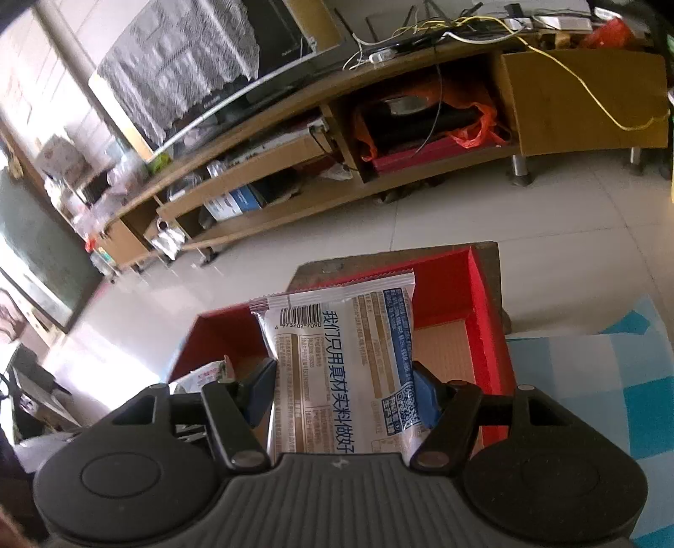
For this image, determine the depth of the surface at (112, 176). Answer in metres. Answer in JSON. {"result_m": 1.089}
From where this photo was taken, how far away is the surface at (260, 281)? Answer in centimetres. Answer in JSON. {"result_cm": 90.0}
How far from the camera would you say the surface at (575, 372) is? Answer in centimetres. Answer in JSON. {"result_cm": 17.3}
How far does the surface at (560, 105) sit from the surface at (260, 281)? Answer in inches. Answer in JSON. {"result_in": 35.0}
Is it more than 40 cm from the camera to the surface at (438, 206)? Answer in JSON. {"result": true}
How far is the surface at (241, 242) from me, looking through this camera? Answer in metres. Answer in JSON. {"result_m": 1.114}
